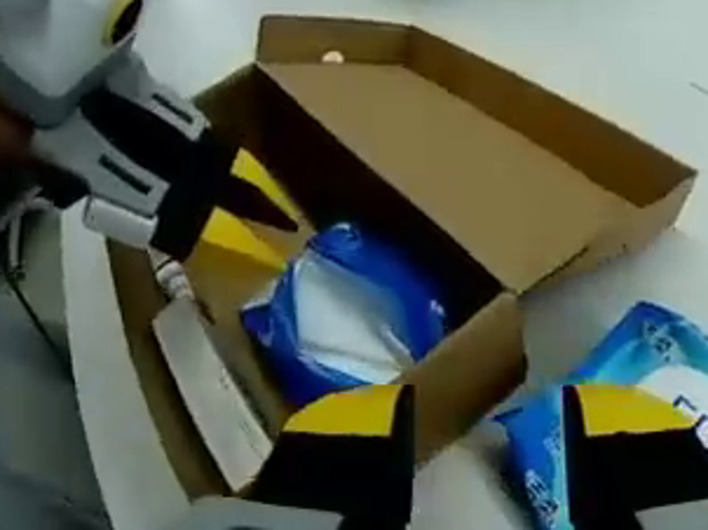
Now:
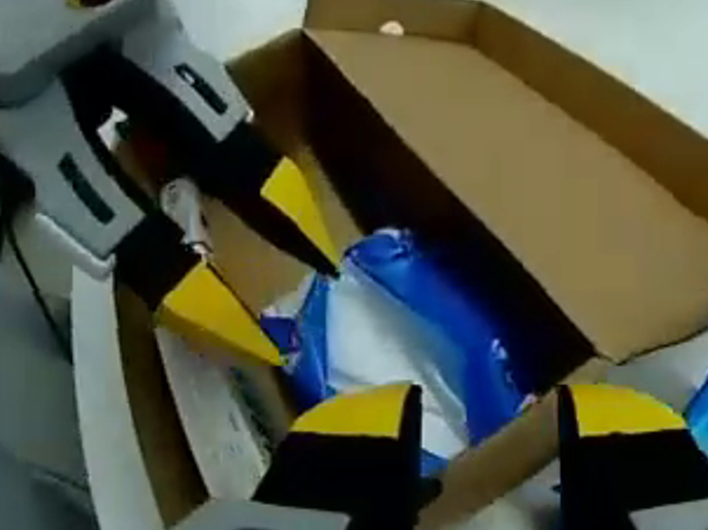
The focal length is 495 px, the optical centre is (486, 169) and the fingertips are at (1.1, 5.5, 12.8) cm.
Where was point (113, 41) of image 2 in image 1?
[105, 78]
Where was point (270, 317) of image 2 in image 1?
[248, 309]
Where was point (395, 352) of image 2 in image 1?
[353, 319]
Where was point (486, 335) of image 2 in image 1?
[426, 296]
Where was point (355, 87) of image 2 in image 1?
[304, 109]
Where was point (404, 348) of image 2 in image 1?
[360, 314]
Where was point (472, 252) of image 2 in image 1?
[408, 231]
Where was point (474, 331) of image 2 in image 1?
[416, 294]
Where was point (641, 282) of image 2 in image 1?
[546, 237]
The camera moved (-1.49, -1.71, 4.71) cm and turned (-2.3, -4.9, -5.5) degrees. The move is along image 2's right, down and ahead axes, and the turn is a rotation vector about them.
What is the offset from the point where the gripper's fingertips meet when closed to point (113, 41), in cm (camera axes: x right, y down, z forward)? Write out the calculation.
In image 1: (105, 78)
Lens distortion: too large to triangulate
Estimated depth ≈ 13.3 cm
Right of the camera ≈ -13.1 cm
Down from the camera ≈ -4.5 cm
Offset = (right, down, depth) - fingertips = (-13.1, -4.5, 13.3) - (1.1, 5.5, 12.8) = (-14.2, -10.0, 0.5) cm
If I closed now, would that point be between the fingertips? no
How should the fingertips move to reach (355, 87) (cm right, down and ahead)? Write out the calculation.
In image 1: (304, 109)
Lens distortion: too large to triangulate
Estimated depth ≈ 25.8 cm
Right of the camera ≈ -7.1 cm
Down from the camera ≈ -4.4 cm
Offset = (right, down, depth) - fingertips = (-7.1, -4.4, 25.8) - (1.1, 5.5, 12.8) = (-8.2, -9.9, 13.0) cm
If I closed now, would that point be between the fingertips? no
